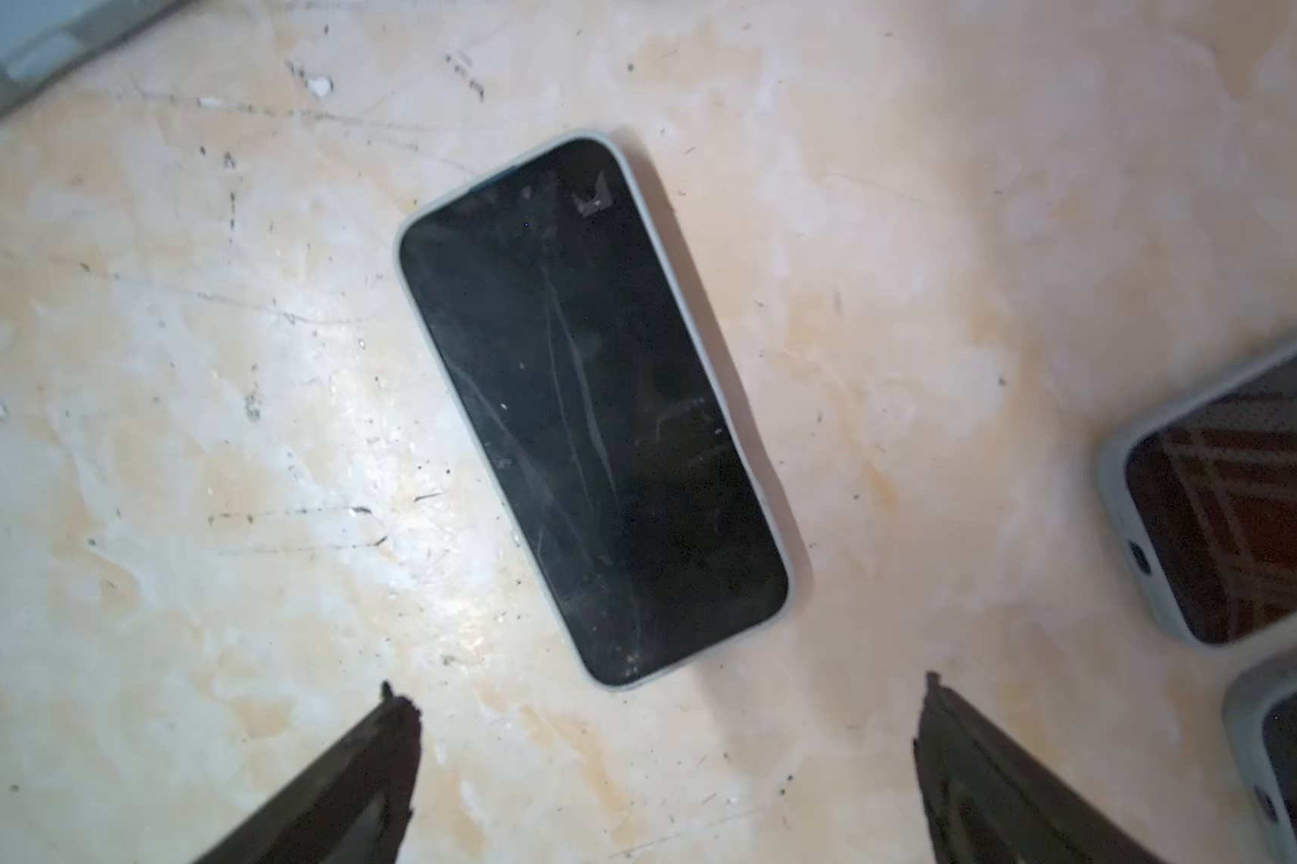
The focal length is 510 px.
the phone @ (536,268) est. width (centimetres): 7.4
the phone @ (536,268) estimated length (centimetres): 14.8
